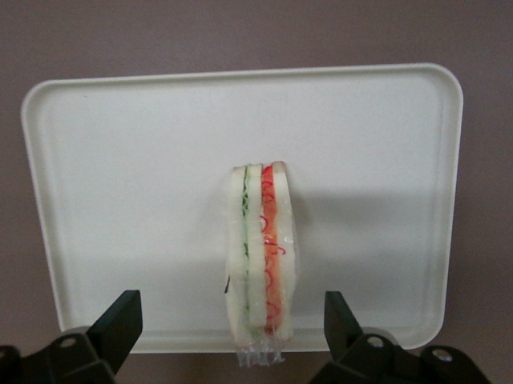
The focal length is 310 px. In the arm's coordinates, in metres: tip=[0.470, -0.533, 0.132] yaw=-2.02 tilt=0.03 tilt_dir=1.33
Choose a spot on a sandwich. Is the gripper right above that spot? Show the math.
Sandwich: pixel (261, 264)
Going straight down, the gripper lands at: (244, 255)
Gap right in the image ~ 0.012 m
Gap up in the image ~ -0.005 m
Image right, in the arm's axes = (cos(yaw), sin(yaw)) = (cos(-2.02), sin(-2.02)) = (-0.434, -0.901)
Image up, in the arm's axes = (-sin(yaw), cos(yaw)) = (0.901, -0.434)
Move = gap right * image right + gap up * image up = 0.012 * (-0.434, -0.901) + (-0.005) * (0.901, -0.434) = (-0.010, -0.009) m
Goal = tip + move = (0.470, -0.533) + (-0.010, -0.009) = (0.460, -0.542) m
Length of the move = sqrt((-0.010)**2 + (-0.009)**2) = 0.013 m
Lined up (within 0.02 m)? 0.013 < 0.02, so yes
